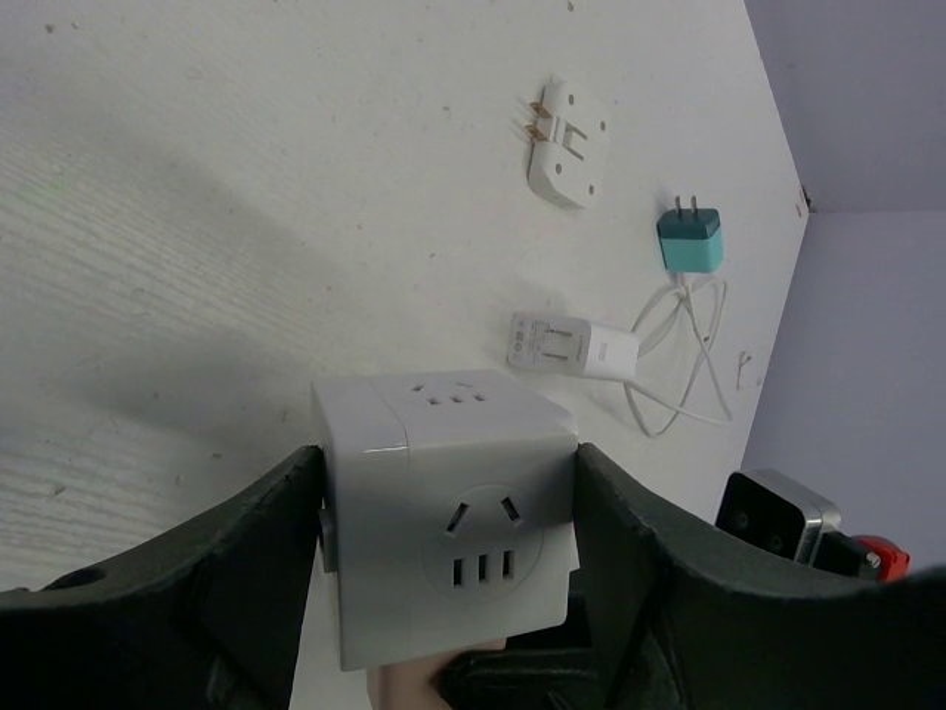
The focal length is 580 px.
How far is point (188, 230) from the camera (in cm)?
20.0
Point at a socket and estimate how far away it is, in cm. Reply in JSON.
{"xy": [422, 429], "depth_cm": 12.8}
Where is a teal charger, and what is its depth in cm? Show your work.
Position in the image: (691, 241)
Opposite edges: (690, 207), (690, 272)
Span in the image = 272 - 207 = 65 px
Physical span ≈ 5.0 cm
Depth = focal length * physical span / span in the image = 580 * 5.0 / 65 = 44.6 cm
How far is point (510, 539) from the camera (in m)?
0.135
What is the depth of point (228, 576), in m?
0.087
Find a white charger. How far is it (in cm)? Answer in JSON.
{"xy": [569, 348], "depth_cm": 30.9}
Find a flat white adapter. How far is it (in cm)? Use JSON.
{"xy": [565, 145], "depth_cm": 33.0}
